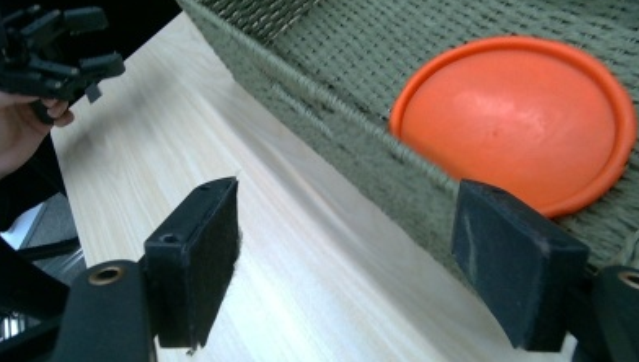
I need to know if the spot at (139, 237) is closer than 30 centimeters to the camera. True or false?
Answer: false
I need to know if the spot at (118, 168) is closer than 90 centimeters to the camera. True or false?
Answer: true
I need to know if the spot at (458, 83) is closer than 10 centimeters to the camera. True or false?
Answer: false
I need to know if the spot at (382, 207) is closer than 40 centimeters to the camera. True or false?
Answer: true
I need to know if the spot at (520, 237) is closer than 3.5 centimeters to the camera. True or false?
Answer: false
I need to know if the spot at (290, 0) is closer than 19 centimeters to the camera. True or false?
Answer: false
